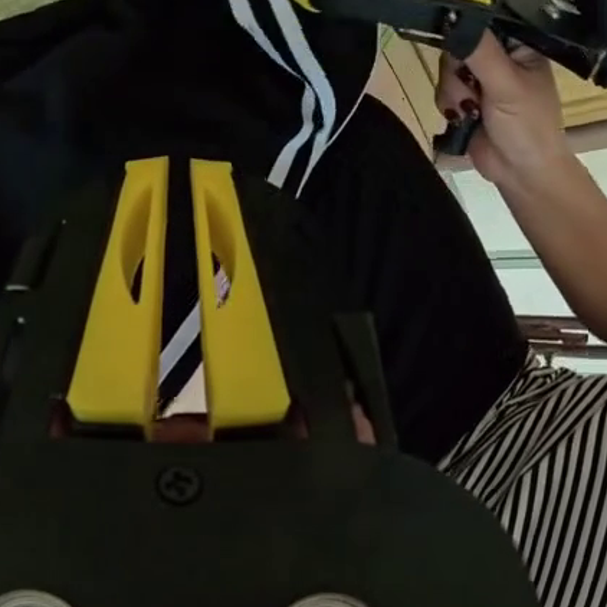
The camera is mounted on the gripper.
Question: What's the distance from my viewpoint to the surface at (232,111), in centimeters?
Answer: Approx. 28.5 cm

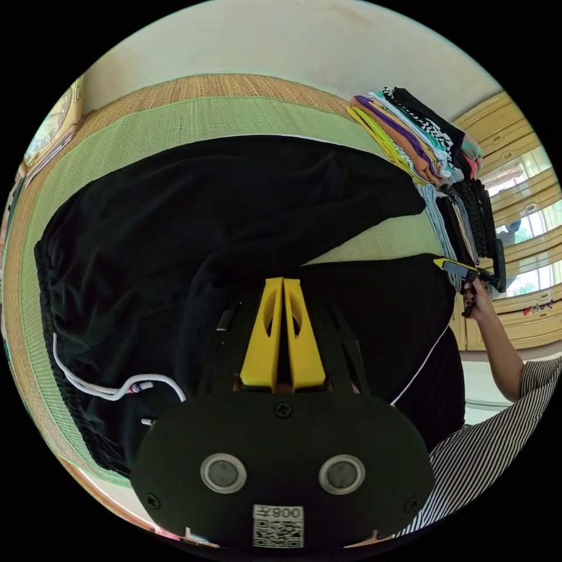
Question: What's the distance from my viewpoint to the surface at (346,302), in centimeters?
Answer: Approx. 23.0 cm

